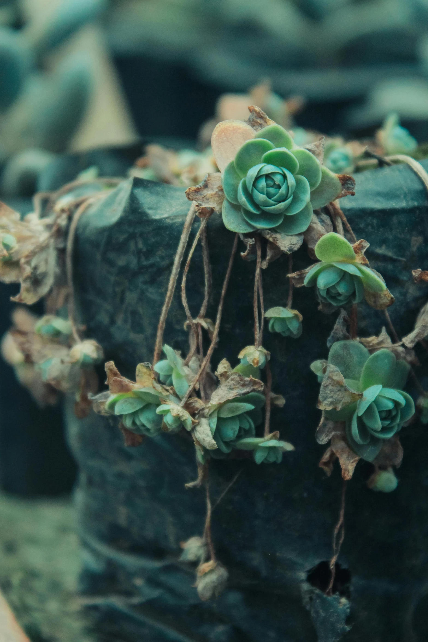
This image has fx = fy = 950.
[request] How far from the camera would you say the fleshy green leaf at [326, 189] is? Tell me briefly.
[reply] The fleshy green leaf at [326, 189] lies at roughly 32.6 centimeters from the camera.
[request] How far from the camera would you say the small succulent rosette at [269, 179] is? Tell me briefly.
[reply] The small succulent rosette at [269, 179] lies at roughly 32.0 centimeters from the camera.
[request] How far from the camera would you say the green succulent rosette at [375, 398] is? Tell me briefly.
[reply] The green succulent rosette at [375, 398] lies at roughly 32.2 centimeters from the camera.
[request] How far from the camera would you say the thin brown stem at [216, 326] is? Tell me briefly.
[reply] The thin brown stem at [216, 326] lies at roughly 34.0 centimeters from the camera.
